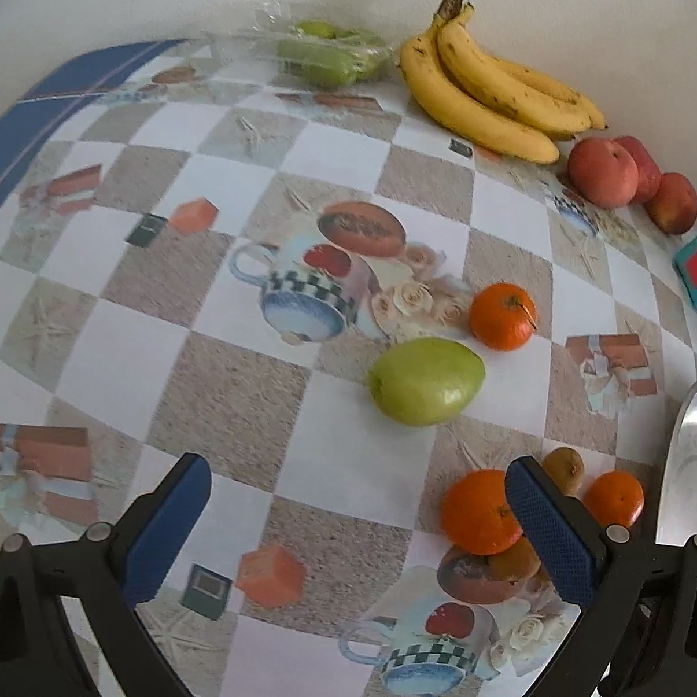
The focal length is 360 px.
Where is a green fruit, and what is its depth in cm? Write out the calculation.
Position in the image: (421, 382)
Endpoints: (413, 340), (443, 421)
Apparent span = sqrt((443 - 413)**2 + (421 - 340)**2) = 86 px
True span ~ 3.7 cm
Depth = focal length * true span / apparent span = 360 * 3.7 / 86 = 15.5 cm
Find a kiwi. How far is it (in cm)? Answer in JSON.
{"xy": [565, 468], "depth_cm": 15.0}
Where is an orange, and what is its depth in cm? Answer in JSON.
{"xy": [479, 520], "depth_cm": 12.8}
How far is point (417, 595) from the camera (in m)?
0.138
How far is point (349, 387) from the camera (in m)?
0.171
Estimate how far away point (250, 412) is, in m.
0.159
